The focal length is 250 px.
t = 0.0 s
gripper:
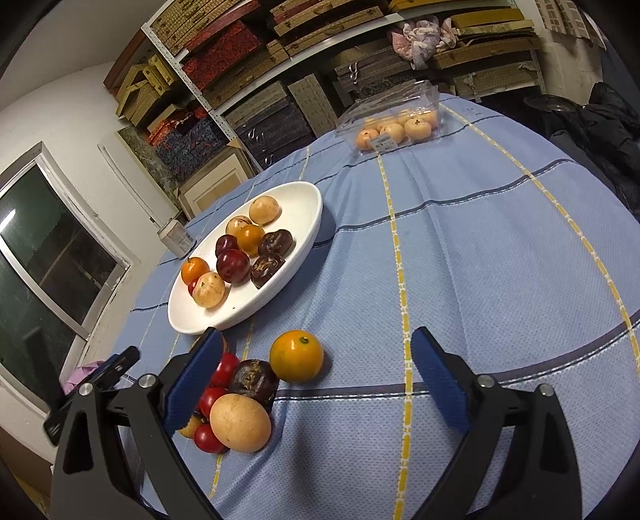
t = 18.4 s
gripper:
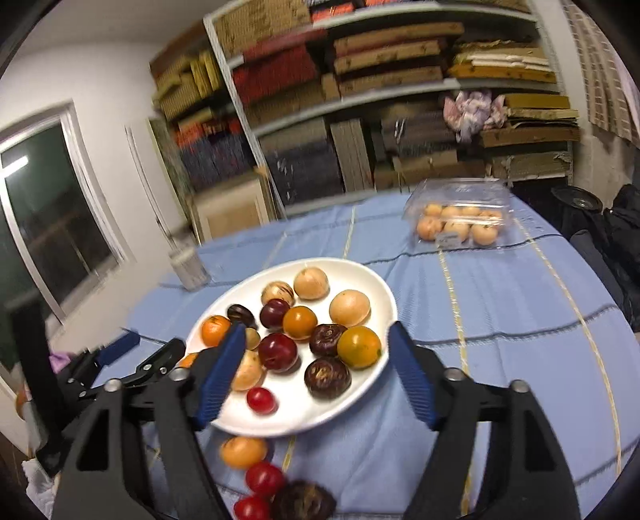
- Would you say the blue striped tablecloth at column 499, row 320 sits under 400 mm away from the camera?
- Yes.
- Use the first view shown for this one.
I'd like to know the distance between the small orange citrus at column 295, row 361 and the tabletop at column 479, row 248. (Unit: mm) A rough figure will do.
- Just about 157 mm.
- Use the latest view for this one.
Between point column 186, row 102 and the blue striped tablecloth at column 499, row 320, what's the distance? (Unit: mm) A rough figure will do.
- It's about 1833 mm.
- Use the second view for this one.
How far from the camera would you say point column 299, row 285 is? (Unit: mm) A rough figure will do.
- Estimated at 318 mm.
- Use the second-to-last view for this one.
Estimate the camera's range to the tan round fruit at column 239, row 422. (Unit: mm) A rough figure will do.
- It's about 126 mm away.
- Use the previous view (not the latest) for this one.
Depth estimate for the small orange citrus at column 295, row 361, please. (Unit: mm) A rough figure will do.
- Roughly 148 mm from the viewpoint.
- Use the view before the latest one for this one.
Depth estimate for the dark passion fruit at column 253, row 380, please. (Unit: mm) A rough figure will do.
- Depth: 166 mm.
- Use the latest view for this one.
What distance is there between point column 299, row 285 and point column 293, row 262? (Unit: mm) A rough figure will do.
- I get 60 mm.
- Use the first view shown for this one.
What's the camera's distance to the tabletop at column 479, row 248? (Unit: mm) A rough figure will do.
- The tabletop at column 479, row 248 sits about 158 mm away.
